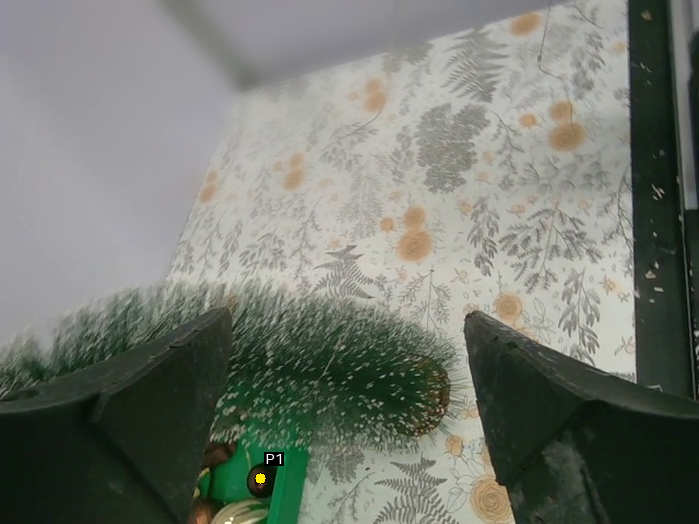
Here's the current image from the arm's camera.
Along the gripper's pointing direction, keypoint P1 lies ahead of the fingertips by 4.4 centimeters.
